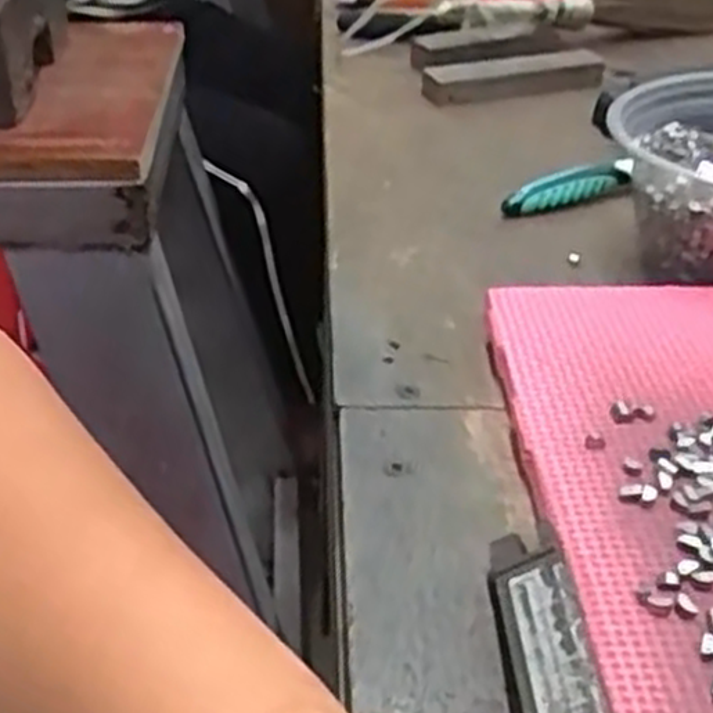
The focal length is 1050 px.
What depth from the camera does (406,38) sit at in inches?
28.19

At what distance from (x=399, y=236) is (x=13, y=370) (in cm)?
23.3

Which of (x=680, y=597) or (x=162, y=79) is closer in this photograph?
(x=680, y=597)

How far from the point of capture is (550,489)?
1.096 feet

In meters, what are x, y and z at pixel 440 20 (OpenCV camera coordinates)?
(0.052, -0.215, 0.693)

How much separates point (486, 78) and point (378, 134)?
10.0cm

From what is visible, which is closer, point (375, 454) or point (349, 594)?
point (349, 594)

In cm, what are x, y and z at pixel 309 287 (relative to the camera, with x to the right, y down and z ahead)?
(-4.7, -6.8, 103.7)

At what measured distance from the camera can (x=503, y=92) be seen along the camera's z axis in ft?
2.139

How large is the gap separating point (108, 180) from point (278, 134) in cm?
35.1

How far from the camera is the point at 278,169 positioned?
0.980 metres

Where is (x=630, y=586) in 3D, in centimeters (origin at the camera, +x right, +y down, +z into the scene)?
(7.4, 6.3, 29.6)

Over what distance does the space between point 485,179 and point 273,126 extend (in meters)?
0.478

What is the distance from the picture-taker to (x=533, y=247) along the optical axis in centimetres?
49.9

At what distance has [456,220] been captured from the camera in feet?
1.743

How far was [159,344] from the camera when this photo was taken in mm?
726

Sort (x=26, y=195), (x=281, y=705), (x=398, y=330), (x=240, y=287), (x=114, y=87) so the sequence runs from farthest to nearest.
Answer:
(x=240, y=287), (x=114, y=87), (x=26, y=195), (x=398, y=330), (x=281, y=705)

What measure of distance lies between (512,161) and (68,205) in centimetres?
28.8

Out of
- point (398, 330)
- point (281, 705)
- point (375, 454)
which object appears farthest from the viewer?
point (398, 330)

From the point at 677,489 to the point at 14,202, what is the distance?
49.5cm

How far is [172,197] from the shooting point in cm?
99.0

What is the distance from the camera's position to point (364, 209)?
533mm

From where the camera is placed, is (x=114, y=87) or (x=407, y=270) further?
(x=114, y=87)
